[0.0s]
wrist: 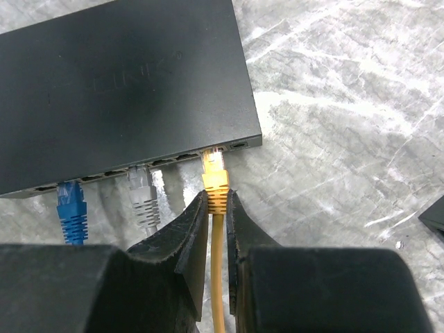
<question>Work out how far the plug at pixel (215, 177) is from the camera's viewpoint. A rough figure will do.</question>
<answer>143 mm</answer>
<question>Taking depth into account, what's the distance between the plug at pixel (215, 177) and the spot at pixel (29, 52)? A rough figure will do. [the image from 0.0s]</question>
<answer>133 mm</answer>
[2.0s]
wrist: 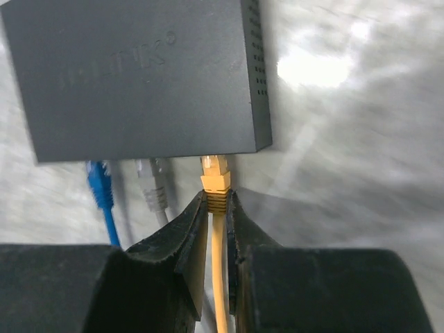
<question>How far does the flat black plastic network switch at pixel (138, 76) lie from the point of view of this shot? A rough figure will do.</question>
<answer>129 mm</answer>
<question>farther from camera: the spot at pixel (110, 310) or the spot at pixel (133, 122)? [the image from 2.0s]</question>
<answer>the spot at pixel (133, 122)</answer>
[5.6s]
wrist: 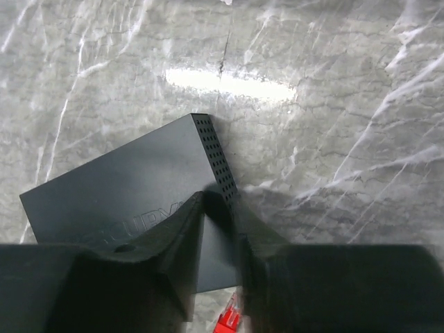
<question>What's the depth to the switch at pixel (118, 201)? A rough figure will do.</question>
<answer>167 mm</answer>
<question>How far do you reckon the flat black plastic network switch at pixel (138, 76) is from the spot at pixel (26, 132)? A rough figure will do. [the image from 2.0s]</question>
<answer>157 mm</answer>
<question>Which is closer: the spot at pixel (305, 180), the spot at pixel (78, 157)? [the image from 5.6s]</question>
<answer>the spot at pixel (305, 180)</answer>
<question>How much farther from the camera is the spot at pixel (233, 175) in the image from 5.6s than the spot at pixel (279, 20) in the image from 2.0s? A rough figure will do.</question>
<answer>46 mm</answer>
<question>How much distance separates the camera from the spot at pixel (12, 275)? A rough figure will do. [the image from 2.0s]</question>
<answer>32 mm</answer>
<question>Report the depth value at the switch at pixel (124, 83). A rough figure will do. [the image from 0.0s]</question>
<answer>150 mm</answer>
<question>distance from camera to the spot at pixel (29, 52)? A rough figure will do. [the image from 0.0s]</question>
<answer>159 mm</answer>
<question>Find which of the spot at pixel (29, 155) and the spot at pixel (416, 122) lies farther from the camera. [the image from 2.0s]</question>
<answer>the spot at pixel (29, 155)</answer>
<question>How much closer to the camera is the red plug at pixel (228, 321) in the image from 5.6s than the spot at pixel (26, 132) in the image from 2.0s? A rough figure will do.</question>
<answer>45 mm</answer>
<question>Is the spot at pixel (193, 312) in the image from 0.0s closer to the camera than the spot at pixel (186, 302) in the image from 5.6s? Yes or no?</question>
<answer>yes</answer>
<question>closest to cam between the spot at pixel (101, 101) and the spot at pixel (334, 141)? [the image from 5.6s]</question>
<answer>the spot at pixel (334, 141)</answer>
